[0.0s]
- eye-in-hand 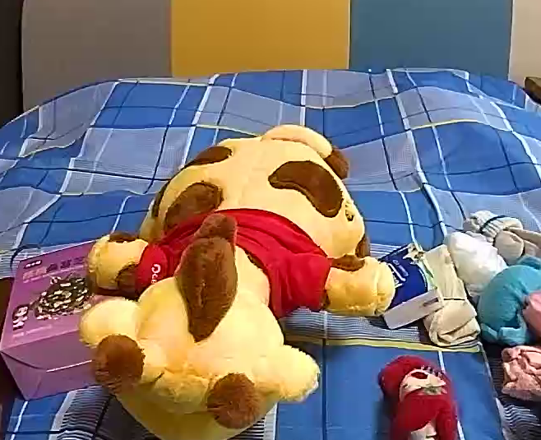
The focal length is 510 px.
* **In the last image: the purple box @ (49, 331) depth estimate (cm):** 34
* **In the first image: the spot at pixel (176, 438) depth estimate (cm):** 29
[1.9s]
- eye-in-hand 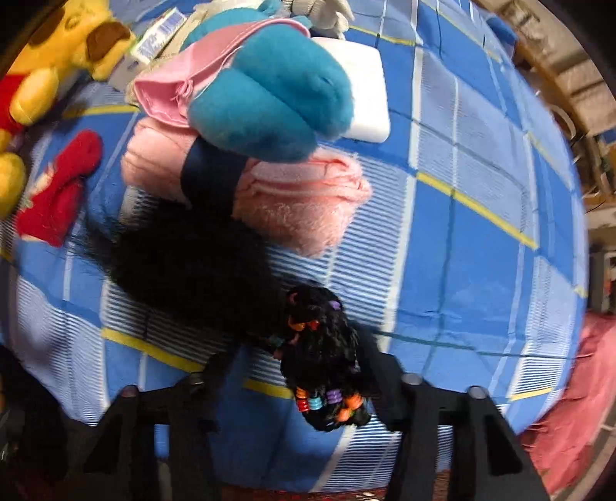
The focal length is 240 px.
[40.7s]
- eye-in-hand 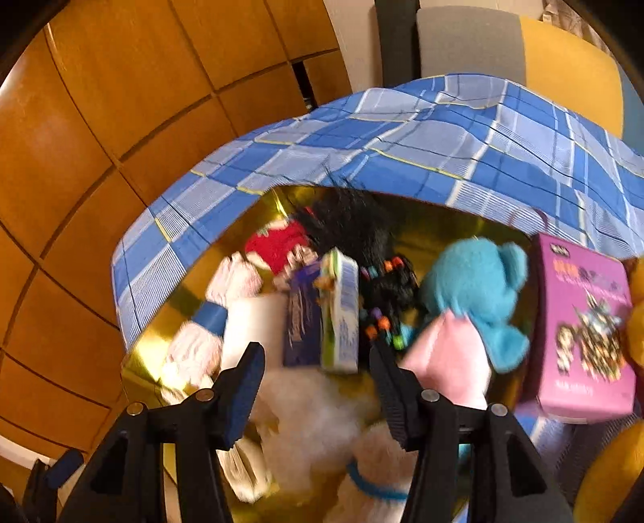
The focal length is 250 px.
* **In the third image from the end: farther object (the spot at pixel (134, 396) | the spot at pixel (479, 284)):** spot at pixel (479, 284)
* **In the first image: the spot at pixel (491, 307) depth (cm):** 39
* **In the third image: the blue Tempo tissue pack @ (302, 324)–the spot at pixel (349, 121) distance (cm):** 50
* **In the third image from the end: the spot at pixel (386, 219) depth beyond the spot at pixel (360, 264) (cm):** 24
